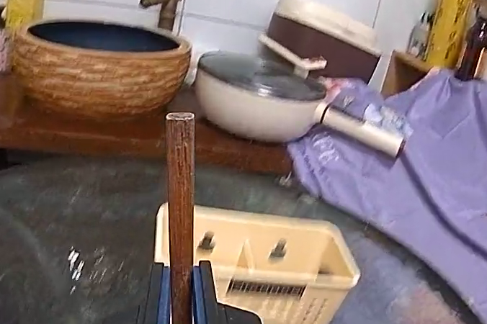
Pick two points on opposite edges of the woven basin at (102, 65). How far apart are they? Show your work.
Real span ≈ 36.0 cm
Opposite edges: (10, 61), (185, 78)
Span in pixels = sqrt((185 - 10)^2 + (78 - 61)^2) = 176 px
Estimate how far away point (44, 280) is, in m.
0.450
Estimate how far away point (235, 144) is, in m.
0.874
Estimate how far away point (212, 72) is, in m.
0.867
